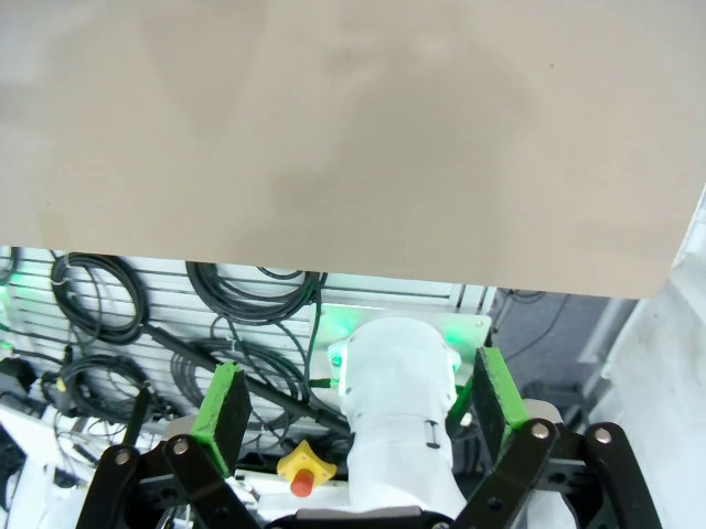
Question: Can you tell if the red button seen at x=300, y=481 is more than 0.4 m away from the camera?
Answer: yes

Question: How far is pixel x=502, y=41 from pixel x=282, y=96, in meters?
Answer: 0.148 m

Question: Distance of the red button seen at x=300, y=481 relative to pixel x=557, y=363, in meters?
Answer: 1.452 m

